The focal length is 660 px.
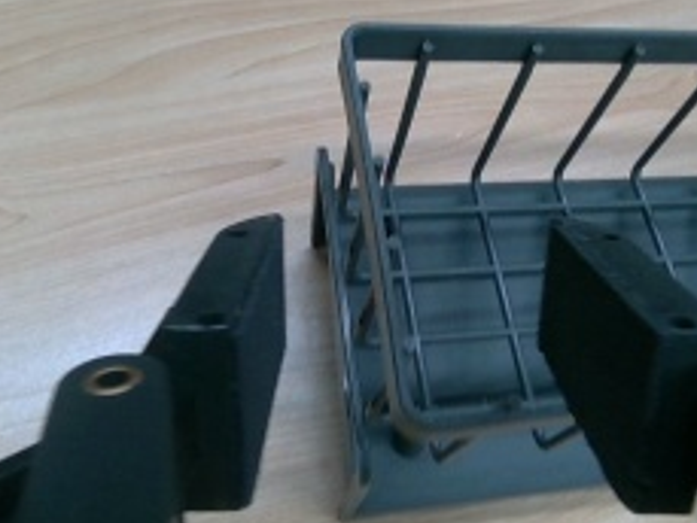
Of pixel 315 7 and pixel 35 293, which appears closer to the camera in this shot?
pixel 35 293

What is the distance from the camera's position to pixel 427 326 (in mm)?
217

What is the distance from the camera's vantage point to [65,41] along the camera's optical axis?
0.267m

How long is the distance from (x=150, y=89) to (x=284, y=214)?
0.256ft

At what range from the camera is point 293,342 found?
21.9cm

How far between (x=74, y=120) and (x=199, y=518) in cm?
15.3

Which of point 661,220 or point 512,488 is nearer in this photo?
point 512,488

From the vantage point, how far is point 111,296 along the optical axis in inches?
8.58

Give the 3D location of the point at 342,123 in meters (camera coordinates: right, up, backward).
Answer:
(-0.003, 0.056, -0.264)

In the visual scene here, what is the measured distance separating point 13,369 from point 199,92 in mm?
125

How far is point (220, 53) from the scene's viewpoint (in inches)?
10.79

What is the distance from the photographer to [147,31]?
0.901 ft

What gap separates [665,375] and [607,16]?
0.292m

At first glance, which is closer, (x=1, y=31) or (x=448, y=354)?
(x=448, y=354)

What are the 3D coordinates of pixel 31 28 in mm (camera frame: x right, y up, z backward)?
(-131, 96, -268)

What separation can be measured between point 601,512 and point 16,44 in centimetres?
27.5

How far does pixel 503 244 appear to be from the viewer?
23.5 cm

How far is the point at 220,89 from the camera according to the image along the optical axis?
0.869 ft

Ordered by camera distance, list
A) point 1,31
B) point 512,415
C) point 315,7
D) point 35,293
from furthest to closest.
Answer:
point 315,7
point 1,31
point 35,293
point 512,415

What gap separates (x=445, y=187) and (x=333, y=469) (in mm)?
110

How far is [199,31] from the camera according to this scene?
0.278 metres

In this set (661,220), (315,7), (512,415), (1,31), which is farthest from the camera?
(315,7)

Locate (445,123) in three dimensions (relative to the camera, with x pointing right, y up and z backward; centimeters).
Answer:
(4.0, 5.7, -27.1)
